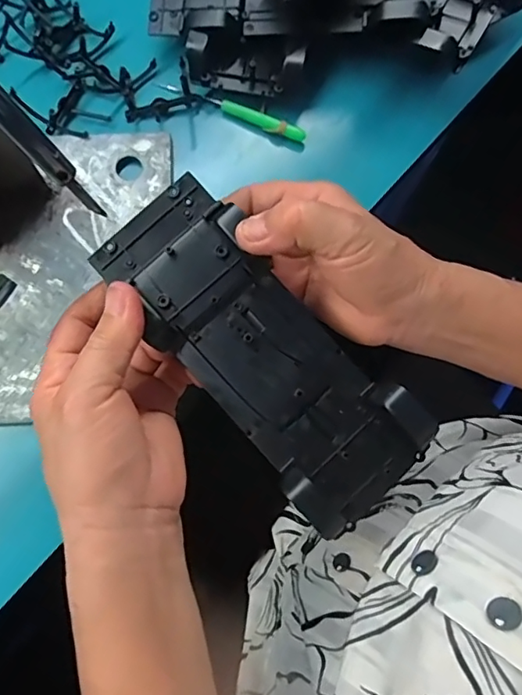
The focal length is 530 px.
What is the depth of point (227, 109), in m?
0.370
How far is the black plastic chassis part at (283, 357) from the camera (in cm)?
27.7
